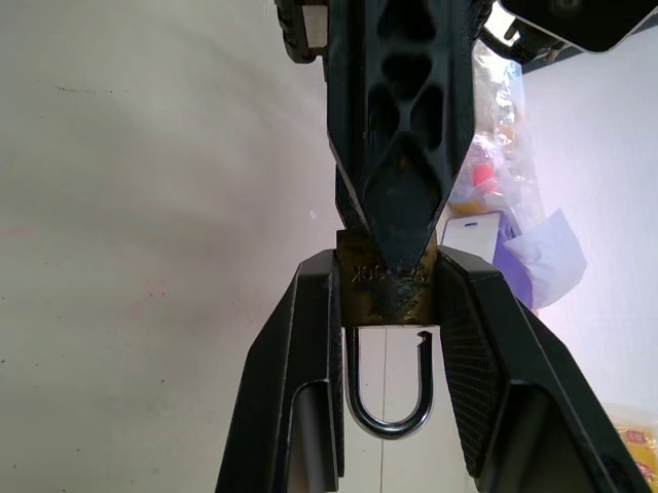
Pixel column 157, row 352 sits 16 cm from the camera.
The camera sees pixel column 123, row 338 at a depth of 15 cm.
Looking through the camera, pixel column 156, row 340 is about 16 cm away.
Looking through the camera, pixel column 197, row 267 is about 19 cm away.
